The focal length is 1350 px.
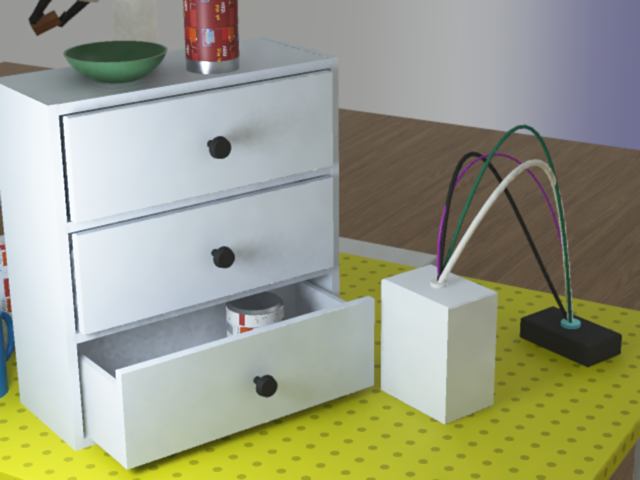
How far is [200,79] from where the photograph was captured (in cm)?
158.8

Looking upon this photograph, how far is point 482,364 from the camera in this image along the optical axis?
168.9cm

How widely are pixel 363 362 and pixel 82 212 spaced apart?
42.8 cm

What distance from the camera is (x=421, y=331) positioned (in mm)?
1672

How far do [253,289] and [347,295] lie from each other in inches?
14.86

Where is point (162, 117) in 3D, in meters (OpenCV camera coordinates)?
(-0.182, -0.141, 1.553)

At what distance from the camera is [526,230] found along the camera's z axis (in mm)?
1884

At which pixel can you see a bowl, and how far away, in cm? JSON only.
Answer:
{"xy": [115, 54], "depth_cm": 163.9}

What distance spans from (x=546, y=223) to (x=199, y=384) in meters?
3.716

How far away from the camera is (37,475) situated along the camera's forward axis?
157.1 centimetres

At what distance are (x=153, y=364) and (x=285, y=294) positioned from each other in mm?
337

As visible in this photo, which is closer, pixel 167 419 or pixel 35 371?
pixel 167 419

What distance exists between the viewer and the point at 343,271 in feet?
7.108

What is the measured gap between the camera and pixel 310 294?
181.3 centimetres

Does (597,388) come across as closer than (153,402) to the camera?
No

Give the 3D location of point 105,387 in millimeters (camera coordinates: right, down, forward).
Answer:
(-249, 171, 1560)

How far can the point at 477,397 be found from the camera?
5.580ft
